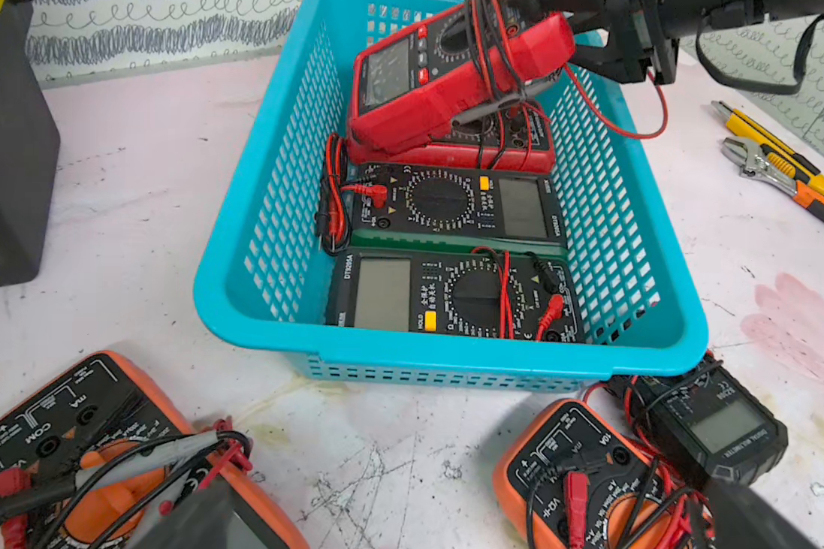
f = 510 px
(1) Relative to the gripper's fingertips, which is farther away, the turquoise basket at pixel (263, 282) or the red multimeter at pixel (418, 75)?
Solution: the red multimeter
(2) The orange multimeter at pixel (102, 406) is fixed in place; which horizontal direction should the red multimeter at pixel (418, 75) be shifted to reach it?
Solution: left
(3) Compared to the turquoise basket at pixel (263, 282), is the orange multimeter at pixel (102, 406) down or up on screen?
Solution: down
